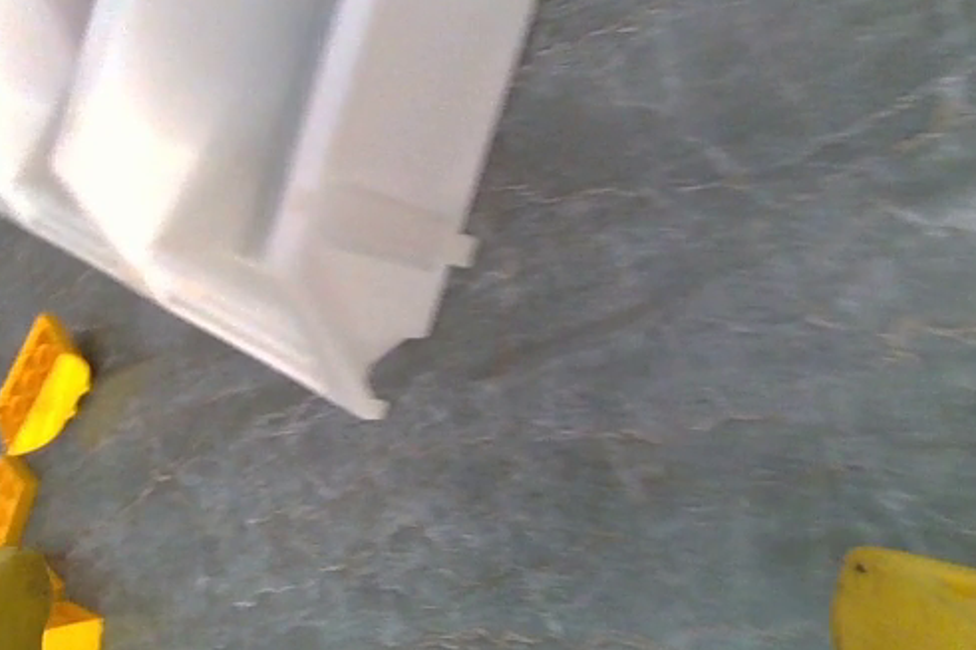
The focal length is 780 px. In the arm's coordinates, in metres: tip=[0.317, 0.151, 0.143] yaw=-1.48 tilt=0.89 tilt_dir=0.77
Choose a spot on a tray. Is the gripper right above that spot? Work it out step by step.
Tray: at (392, 162)
Spot straight below the gripper: (754, 514)
Offset right in the image ≈ -0.072 m
Offset up in the image ≈ 0.093 m
Image right, in the arm's axes = (cos(yaw), sin(yaw)) = (cos(-1.48), sin(-1.48)) = (0.091, -0.996)
Image up, in the arm's axes = (-sin(yaw), cos(yaw)) = (0.996, 0.091)
Move = offset right × image right + offset up × image up = -0.072 × (0.091, -0.996) + 0.093 × (0.996, 0.091) = (0.086, 0.080) m
Goal = tip + move = (0.317, 0.151) + (0.086, 0.080) = (0.403, 0.231) m
Length of the move = √(0.086² + 0.080²) = 0.117 m
Lined up (within 0.02 m)? 0.117 ≥ 0.02, so no
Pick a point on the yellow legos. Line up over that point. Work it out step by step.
Yellow legos: at (38, 380)
Spot straight below the gripper: (754, 514)
Offset right in the image ≈ -0.315 m
Offset up in the image ≈ 0.049 m
Image right, in the arm's axes = (cos(yaw), sin(yaw)) = (cos(-1.48), sin(-1.48)) = (0.091, -0.996)
Image up, in the arm's axes = (-sin(yaw), cos(yaw)) = (0.996, 0.091)
Move = offset right × image right + offset up × image up = -0.315 × (0.091, -0.996) + 0.049 × (0.996, 0.091) = (0.020, 0.318) m
Goal = tip + move = (0.317, 0.151) + (0.020, 0.318) = (0.337, 0.469) m
Length of the move = √(0.020² + 0.318²) = 0.319 m
Lined up before the move (within 0.02 m)? 0.319 ≥ 0.02, so no
